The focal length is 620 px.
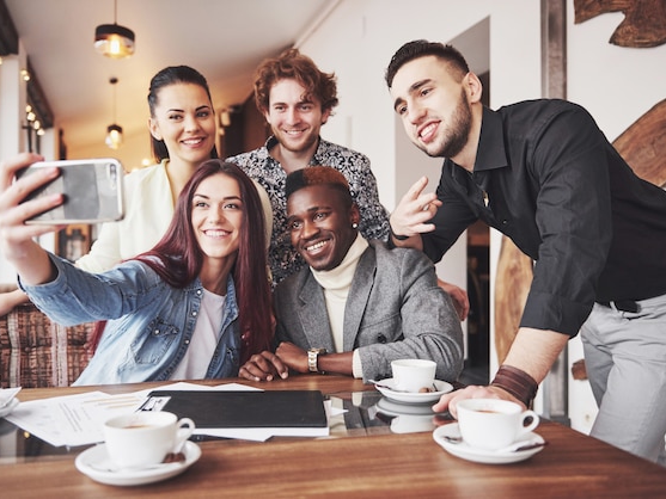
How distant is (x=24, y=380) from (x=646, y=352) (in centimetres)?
178

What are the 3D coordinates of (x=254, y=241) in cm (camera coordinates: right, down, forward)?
(-23, -2, 180)

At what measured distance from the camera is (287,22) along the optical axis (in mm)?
7157

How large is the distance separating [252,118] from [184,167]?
772 cm

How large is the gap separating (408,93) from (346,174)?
65 centimetres

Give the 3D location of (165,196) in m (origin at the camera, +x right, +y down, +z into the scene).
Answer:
(-0.59, -0.19, 2.16)

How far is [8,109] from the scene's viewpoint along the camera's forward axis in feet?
20.5

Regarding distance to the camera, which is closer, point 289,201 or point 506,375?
point 506,375

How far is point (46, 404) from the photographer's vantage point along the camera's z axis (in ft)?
4.12

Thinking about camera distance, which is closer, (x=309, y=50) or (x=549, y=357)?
(x=549, y=357)

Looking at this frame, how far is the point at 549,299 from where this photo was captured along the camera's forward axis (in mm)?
1292

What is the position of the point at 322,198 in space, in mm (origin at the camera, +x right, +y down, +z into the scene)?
(-33, -156, 1898)

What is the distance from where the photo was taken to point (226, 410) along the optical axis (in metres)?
1.18

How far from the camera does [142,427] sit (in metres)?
0.87

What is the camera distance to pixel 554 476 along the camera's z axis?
870mm

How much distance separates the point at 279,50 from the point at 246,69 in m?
0.78

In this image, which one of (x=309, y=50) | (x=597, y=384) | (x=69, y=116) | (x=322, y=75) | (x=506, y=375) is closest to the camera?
(x=506, y=375)

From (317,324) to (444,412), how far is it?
682 mm

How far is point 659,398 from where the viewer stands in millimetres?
1654

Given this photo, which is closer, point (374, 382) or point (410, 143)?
point (374, 382)

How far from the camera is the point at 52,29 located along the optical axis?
6.26 metres

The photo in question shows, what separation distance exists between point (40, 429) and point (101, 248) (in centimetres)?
111

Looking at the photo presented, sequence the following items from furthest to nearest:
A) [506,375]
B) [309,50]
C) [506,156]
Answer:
[309,50] > [506,156] > [506,375]
